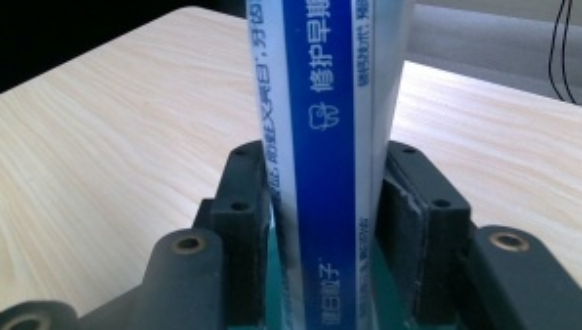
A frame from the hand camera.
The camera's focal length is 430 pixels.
[request] Taking depth into account, what's the distance between the surface at (297, 233) and the surface at (12, 106) (m)?
[reply] around 0.476 metres
[request] Taking depth into account, what's the distance between the surface at (24, 172) and the surface at (135, 243) (m)?
[reply] around 0.154 metres
[request] Taking depth into account, what's the distance between the surface at (344, 288) and the surface at (430, 4) (m)?
[reply] around 1.531 metres
[request] From the camera's point of view, is the surface at (135, 243) more than 0.2 metres away? (yes/no)
[reply] yes
[request] What's the depth to the surface at (430, 4) (m)?
[reply] around 1.431 metres
